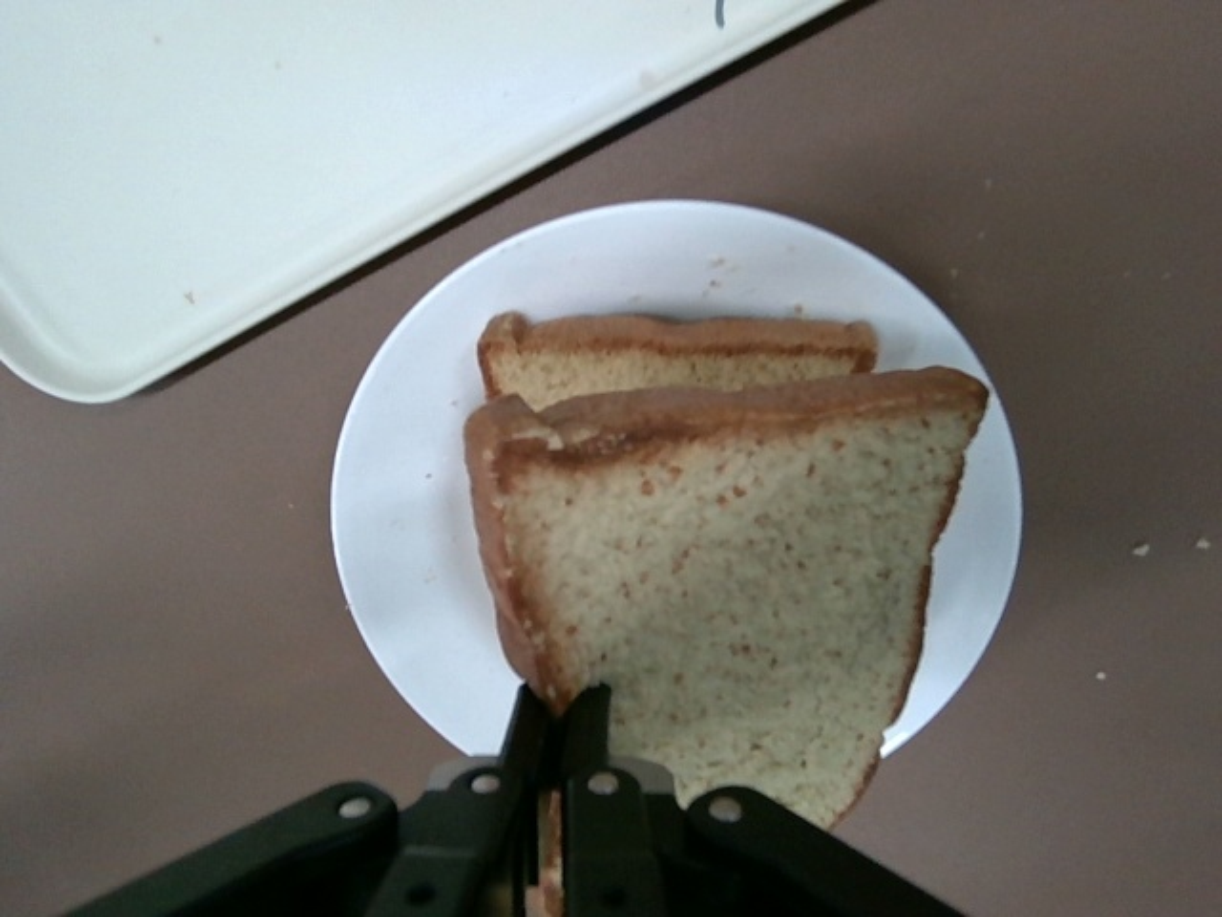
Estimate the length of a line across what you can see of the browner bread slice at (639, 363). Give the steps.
Actual size ≈ 12.1 cm
Endpoints: (479, 361), (873, 367)
Apparent size = √((873 - 479)² + (367 - 361)²) = 394 px
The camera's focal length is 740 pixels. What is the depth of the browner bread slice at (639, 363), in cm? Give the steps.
Depth = focal length × actual size / apparent size = 740 × 12.1 / 394 = 22.7 cm
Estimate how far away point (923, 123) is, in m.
0.224
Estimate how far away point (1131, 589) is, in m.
0.272
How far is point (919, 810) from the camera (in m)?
0.314
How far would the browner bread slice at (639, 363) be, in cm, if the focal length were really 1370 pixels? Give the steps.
Depth = focal length × actual size / apparent size = 1370 × 12.1 / 394 = 42.1 cm
